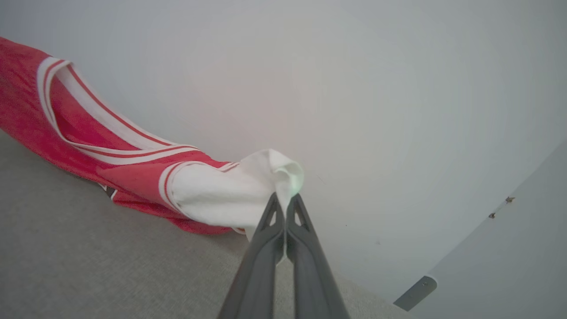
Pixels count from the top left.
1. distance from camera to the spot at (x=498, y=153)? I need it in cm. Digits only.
28.8
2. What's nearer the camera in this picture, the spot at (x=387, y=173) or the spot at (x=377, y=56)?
spot at (x=377, y=56)
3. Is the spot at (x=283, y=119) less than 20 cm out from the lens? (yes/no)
no
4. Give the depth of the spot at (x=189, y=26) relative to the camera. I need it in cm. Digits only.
37.7
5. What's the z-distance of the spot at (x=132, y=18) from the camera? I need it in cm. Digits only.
41.0
